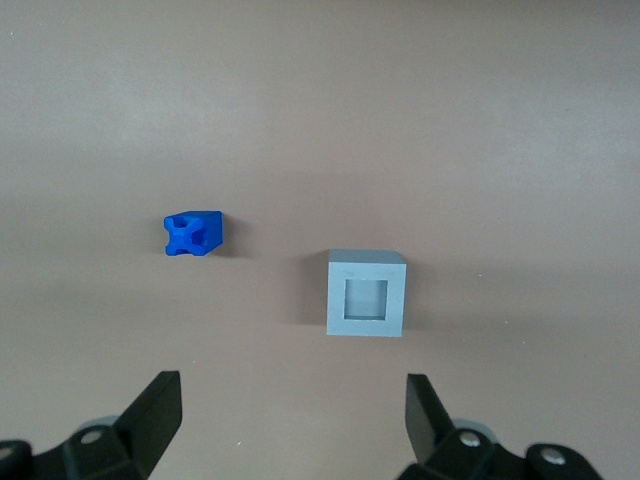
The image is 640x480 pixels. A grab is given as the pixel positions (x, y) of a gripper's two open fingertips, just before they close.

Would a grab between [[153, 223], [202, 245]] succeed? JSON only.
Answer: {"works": false, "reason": "finger_hits_object"}

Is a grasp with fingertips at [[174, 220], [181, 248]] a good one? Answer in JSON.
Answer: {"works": false, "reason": "too_narrow"}

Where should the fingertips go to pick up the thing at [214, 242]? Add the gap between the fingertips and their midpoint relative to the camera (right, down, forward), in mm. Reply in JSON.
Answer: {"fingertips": [[188, 210], [191, 257]], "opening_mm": 57, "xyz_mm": [-160, -8, 459]}

